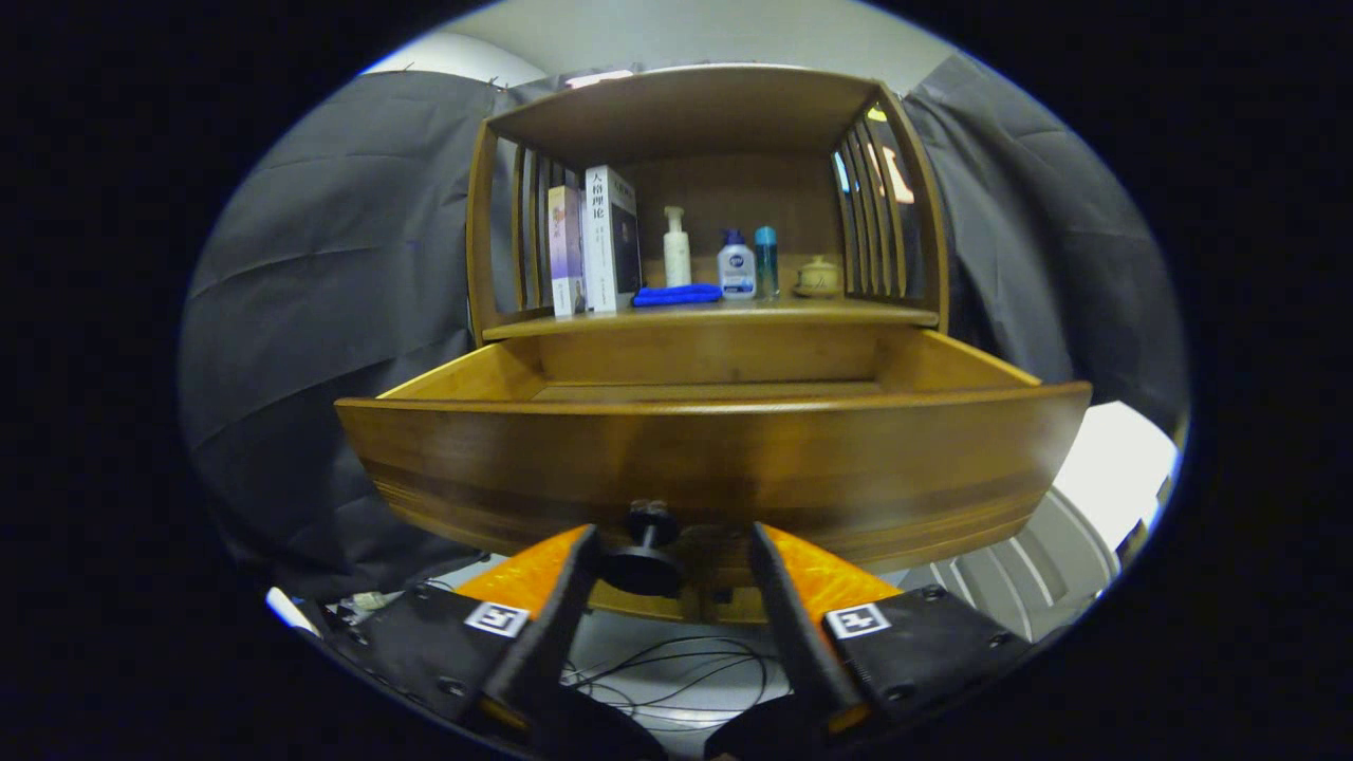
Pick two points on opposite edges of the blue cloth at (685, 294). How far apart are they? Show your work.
True span ≈ 13.8 cm
Edges: (632, 298), (722, 292)
Span in pixels = √((722 − 632)² + (298 − 292)²) = 90 px
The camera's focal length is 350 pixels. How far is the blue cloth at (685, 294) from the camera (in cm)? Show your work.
Distance from the camera = focal length × true span / span in pixels = 350 × 13.8 / 90 = 53.7 cm
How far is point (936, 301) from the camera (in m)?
0.28
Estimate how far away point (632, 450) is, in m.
0.15
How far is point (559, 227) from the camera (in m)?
0.44
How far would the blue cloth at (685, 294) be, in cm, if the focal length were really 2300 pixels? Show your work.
Distance from the camera = focal length × true span / span in pixels = 2300 × 13.8 / 90 = 352.7 cm
